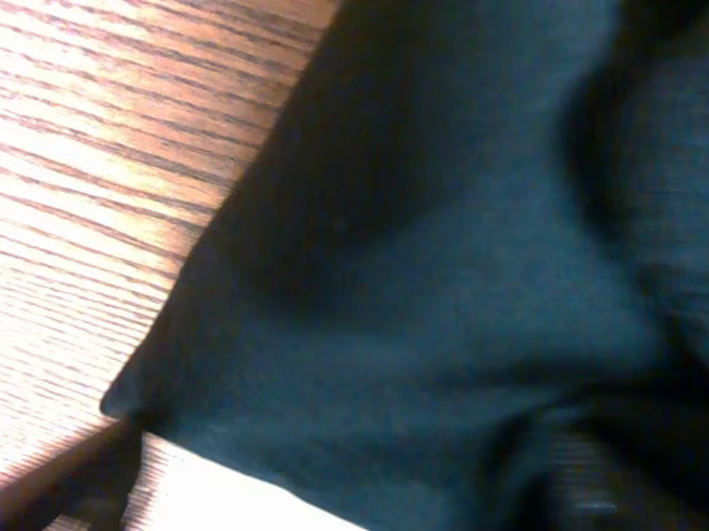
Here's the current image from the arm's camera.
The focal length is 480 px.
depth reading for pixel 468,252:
10.6 centimeters
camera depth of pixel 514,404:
11.7 centimeters
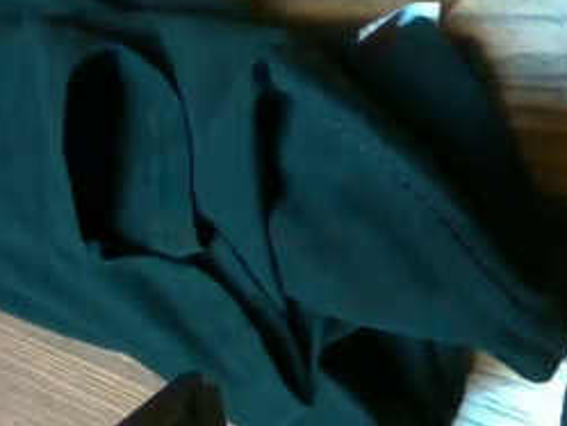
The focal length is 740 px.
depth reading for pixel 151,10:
27.2 centimeters
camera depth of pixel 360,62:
22.3 centimeters
